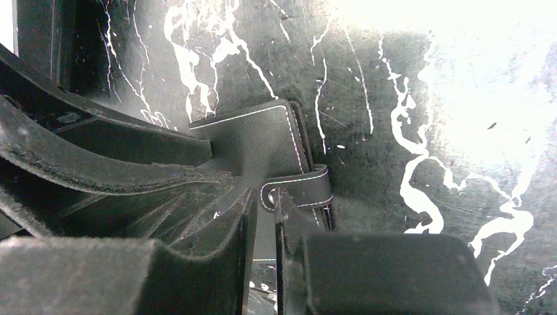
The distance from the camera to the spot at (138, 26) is 186 millimetres.
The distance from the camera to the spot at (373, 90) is 149 millimetres.
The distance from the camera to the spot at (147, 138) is 143 millimetres.
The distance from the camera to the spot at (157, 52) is 188 millimetres.
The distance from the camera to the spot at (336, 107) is 159 millimetres.
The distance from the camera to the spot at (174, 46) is 182 millimetres.
